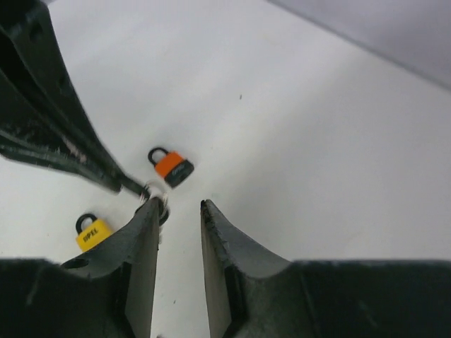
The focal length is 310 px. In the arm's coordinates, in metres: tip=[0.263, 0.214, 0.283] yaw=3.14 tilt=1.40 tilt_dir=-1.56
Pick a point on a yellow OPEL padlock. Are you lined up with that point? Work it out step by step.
Yellow OPEL padlock: at (97, 231)
Going straight down, the gripper lands at: (199, 289)
Gap right in the image ~ -0.133 m
Gap up in the image ~ 0.070 m
Image right, in the arm's axes = (cos(yaw), sin(yaw)) = (cos(3.14), sin(3.14)) = (-1.000, 0.002)
Image up, in the arm's axes = (-sin(yaw), cos(yaw)) = (-0.002, -1.000)
Move = gap right * image right + gap up * image up = -0.133 * (-1.000, 0.002) + 0.070 * (-0.002, -1.000) = (0.133, -0.070) m
Goal = tip + move = (0.263, 0.214) + (0.133, -0.070) = (0.396, 0.144) m
Length of the move = sqrt(0.133**2 + (-0.070)**2) = 0.150 m
Lined up (within 0.02 m)? 0.150 >= 0.02, so no
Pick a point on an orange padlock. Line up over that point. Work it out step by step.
Orange padlock: at (174, 167)
Going straight down, the gripper lands at: (199, 289)
Gap right in the image ~ -0.031 m
Gap up in the image ~ 0.161 m
Image right, in the arm's axes = (cos(yaw), sin(yaw)) = (cos(3.14), sin(3.14)) = (-1.000, 0.002)
Image up, in the arm's axes = (-sin(yaw), cos(yaw)) = (-0.002, -1.000)
Move = gap right * image right + gap up * image up = -0.031 * (-1.000, 0.002) + 0.161 * (-0.002, -1.000) = (0.031, -0.161) m
Goal = tip + move = (0.263, 0.214) + (0.031, -0.161) = (0.294, 0.053) m
Length of the move = sqrt(0.031**2 + (-0.161)**2) = 0.164 m
Lined up before the move (within 0.02 m)? 0.164 >= 0.02, so no
